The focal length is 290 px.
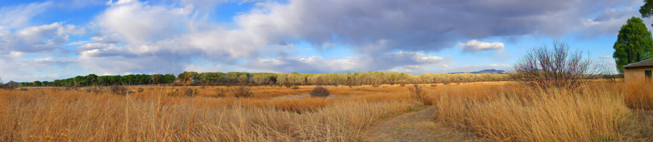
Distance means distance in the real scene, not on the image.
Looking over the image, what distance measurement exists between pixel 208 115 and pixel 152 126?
4696mm

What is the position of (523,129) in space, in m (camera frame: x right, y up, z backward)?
(3.27, -0.97, -4.81)

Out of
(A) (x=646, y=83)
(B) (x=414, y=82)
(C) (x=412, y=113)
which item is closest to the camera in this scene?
(C) (x=412, y=113)

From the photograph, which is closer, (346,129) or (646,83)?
(346,129)

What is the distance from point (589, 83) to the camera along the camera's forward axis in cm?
1035

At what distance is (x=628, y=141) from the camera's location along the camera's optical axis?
4.54m

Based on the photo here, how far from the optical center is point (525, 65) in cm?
1080

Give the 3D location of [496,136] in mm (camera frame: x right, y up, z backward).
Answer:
(3011, -1157, -5156)

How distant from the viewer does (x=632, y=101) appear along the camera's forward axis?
8.73m

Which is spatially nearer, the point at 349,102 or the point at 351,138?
the point at 351,138

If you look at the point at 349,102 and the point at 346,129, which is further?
the point at 349,102

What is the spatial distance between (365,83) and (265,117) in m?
67.1

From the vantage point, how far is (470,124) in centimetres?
623

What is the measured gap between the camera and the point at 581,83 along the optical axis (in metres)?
9.77

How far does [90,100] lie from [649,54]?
38985mm

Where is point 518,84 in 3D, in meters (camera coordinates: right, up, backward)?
(7.35, -0.53, -11.15)

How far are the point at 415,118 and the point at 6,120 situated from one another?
8.22m

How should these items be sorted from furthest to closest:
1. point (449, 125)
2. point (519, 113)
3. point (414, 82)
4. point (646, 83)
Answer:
point (414, 82)
point (646, 83)
point (449, 125)
point (519, 113)

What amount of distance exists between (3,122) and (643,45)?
38818mm

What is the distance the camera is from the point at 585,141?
4.40m

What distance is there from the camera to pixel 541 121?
4.82m

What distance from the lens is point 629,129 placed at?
5168 mm

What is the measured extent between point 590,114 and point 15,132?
378 inches
